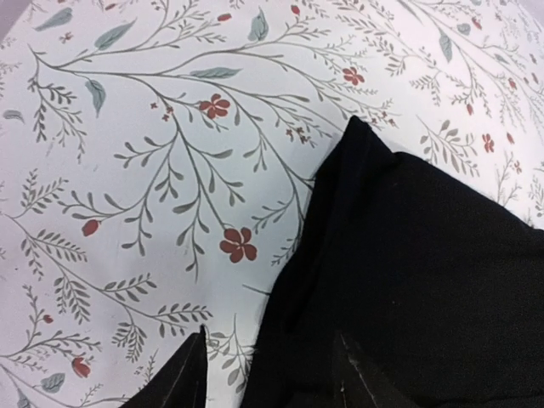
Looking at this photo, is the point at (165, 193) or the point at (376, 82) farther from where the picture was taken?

point at (376, 82)

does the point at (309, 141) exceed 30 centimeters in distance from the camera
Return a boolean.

false

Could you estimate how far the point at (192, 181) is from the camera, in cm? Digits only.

14.5

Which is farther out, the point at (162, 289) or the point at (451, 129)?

point at (451, 129)

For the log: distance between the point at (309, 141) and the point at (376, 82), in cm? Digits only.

6.9

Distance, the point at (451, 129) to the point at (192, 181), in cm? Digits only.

18.0

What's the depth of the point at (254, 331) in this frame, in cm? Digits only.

13.8

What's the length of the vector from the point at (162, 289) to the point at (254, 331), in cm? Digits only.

5.1

